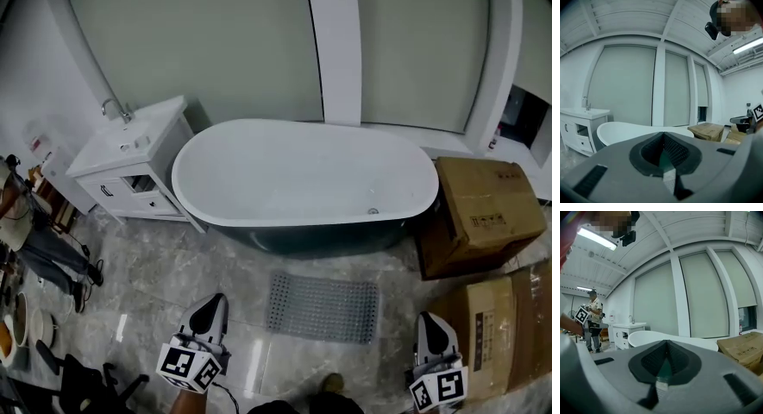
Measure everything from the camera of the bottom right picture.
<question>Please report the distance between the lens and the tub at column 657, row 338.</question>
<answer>1.13 metres.</answer>
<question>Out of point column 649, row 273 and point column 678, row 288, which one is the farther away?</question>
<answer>Point column 649, row 273.</answer>
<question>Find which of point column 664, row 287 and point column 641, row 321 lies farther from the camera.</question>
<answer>Point column 641, row 321.</answer>
